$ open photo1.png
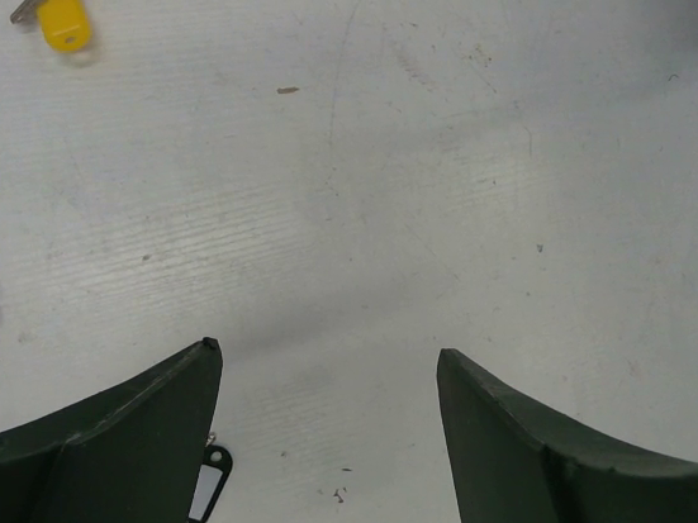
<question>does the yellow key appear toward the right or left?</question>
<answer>left</answer>
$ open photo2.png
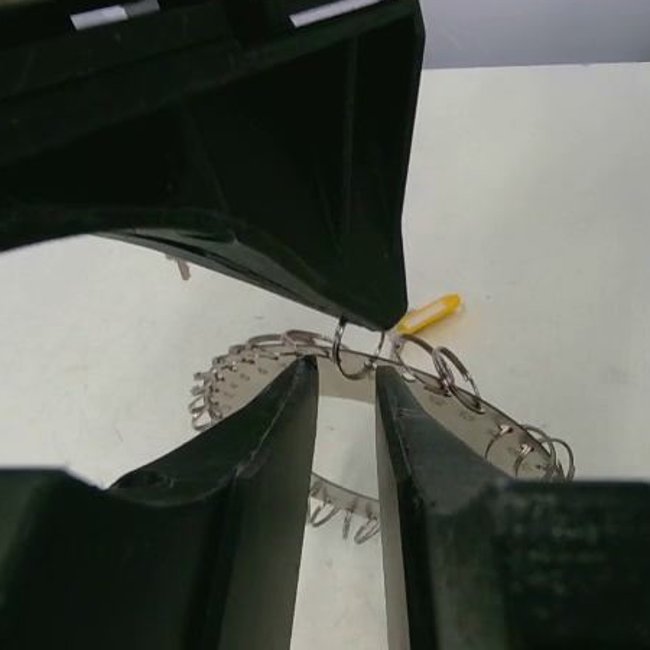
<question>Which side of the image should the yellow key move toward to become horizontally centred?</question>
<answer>left</answer>
